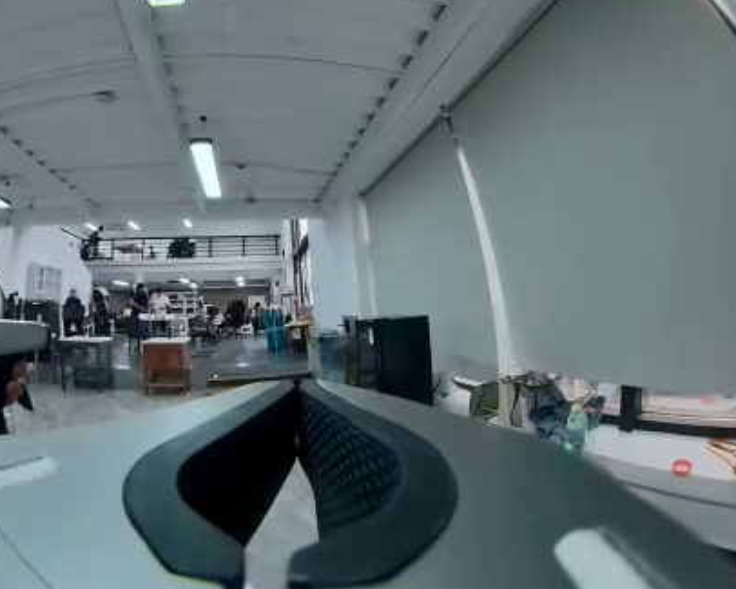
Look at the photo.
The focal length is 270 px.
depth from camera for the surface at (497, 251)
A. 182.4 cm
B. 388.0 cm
A. 182.4 cm
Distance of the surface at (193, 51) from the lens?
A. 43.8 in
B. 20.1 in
A. 43.8 in
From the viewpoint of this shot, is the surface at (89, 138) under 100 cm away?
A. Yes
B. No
B. No
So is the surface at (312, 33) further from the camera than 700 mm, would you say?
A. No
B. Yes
B. Yes
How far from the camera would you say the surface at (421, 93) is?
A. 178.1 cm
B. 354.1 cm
A. 178.1 cm
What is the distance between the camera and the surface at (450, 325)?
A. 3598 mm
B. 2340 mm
B. 2340 mm
